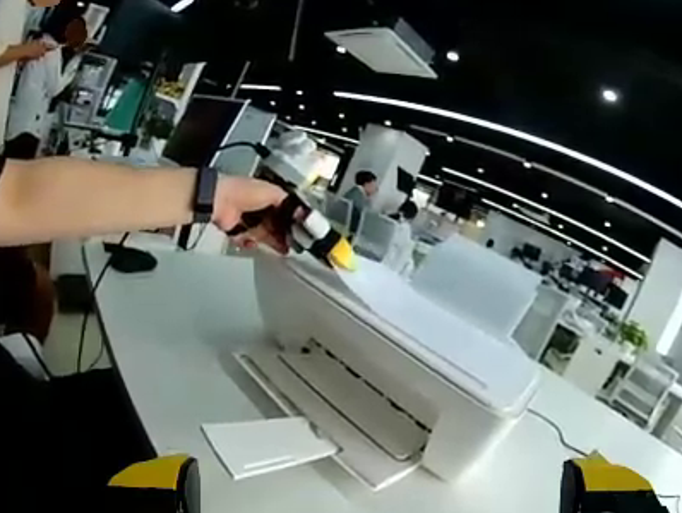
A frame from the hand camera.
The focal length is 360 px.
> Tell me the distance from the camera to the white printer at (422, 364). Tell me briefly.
The white printer at (422, 364) sits 0.33 meters from the camera.
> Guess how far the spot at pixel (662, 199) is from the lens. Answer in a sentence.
The range from the camera to the spot at pixel (662, 199) is 3.26 meters.
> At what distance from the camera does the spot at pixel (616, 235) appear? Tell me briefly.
The spot at pixel (616, 235) sits 4.19 meters from the camera.
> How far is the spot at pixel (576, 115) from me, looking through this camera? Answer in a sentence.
The spot at pixel (576, 115) has a depth from the camera of 2.92 meters.
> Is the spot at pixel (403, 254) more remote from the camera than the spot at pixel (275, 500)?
Yes
